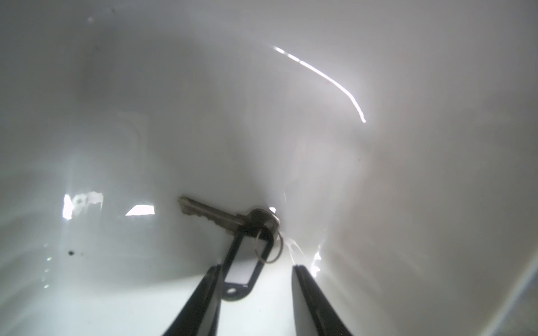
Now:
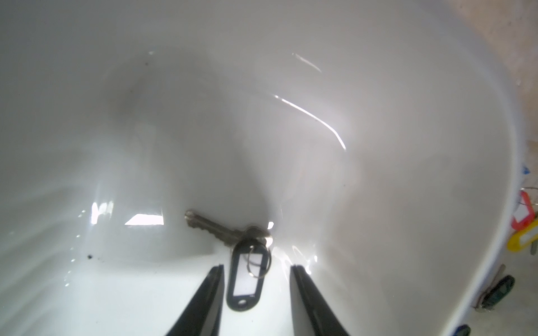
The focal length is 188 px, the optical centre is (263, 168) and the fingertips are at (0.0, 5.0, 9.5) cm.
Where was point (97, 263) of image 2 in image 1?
[81, 260]
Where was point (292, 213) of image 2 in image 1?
[296, 199]
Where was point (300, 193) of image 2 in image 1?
[306, 174]
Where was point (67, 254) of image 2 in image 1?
[42, 251]
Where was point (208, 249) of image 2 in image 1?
[206, 240]
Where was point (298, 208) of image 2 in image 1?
[303, 190]
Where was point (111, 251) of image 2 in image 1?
[96, 246]
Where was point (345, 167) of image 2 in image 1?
[359, 137]
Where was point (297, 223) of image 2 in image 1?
[302, 210]
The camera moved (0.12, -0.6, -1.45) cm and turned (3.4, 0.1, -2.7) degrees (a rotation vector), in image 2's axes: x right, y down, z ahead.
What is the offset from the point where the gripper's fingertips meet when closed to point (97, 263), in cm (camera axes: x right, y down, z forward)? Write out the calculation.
In image 1: (81, 260)
Lens distortion: small
With the camera's turn undone = (81, 260) rotated by (-3.4, -0.1, 2.7) degrees = (70, 265)
Parallax in x = 70 - 97 = -27 px
Pixels from centre = 70 - 263 = -193 px
Depth = (focal length · move right - pixels from centre · move ahead) / parallax = (188 · 0.12 - (-193) · (-1.45)) / (-27) = (22.56 - 279.85) / (-27) = -257.29 / (-27) = 9.5 cm
Right of the camera ≈ -8.4 cm
Down from the camera ≈ 4.6 cm
From the fingertips = (right, down, depth) - fingertips = (-8.4, 4.6, 9.5) - (0.0, 5.0, 9.5) = (-8.4, -0.4, 0.0) cm
Would the fingertips close on that exact spot? no
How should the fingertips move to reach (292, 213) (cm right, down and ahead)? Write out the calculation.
In image 1: (296, 199)
Lens distortion: small
With the camera's turn undone = (296, 199) rotated by (-3.4, -0.1, 2.7) degrees = (294, 212)
Parallax in x = 294 - 292 = 2 px, too small to triangulate
Estimated depth ≈ 11.7 cm
Right of the camera = (x - centre x) · depth / focal length = (292 - 263) · 11.7 / 188 = 1.8 cm
Down from the camera = (y - centre y) · depth / focal length = (213 - 168) · 11.7 / 188 = 2.8 cm
From the fingertips = (right, down, depth) - fingertips = (1.8, 2.8, 11.7) - (0.0, 5.0, 9.5) = (1.8, -2.2, 2.2) cm
Would the fingertips close on that exact spot? no
